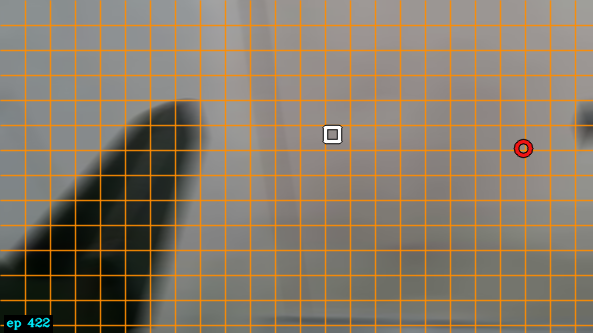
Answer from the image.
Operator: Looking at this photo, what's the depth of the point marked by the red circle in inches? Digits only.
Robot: 22.8
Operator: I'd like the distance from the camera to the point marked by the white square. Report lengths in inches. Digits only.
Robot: 23.3
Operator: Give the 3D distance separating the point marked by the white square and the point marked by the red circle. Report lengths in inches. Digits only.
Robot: 8.7
